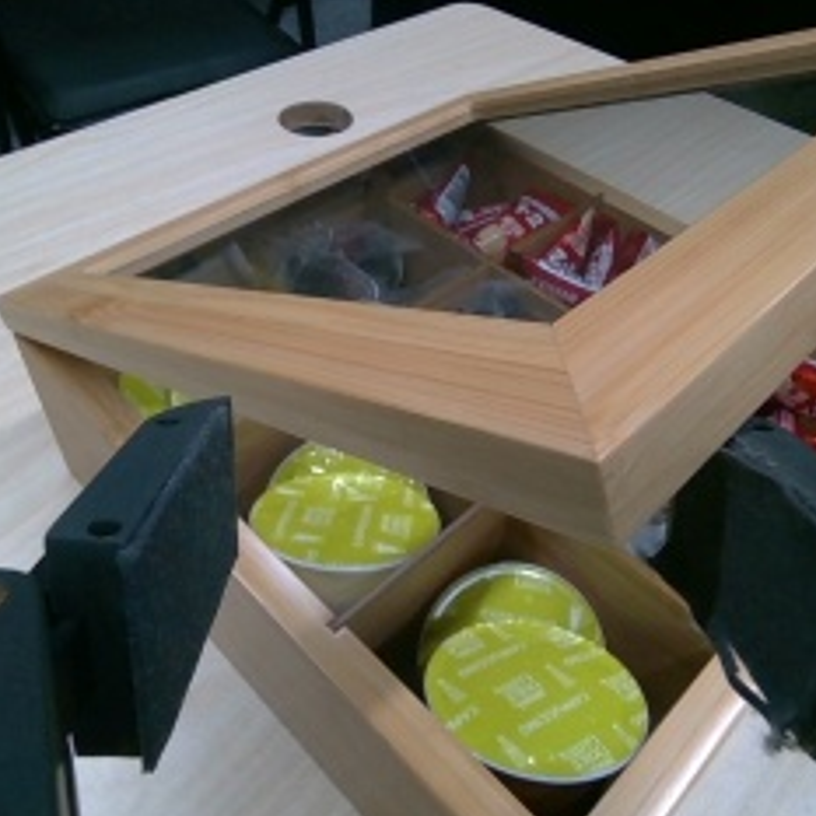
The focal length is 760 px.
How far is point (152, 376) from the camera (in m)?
0.19
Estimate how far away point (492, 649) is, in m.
0.20
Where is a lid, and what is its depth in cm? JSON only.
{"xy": [534, 695], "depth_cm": 18.2}
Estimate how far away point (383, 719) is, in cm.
16.9
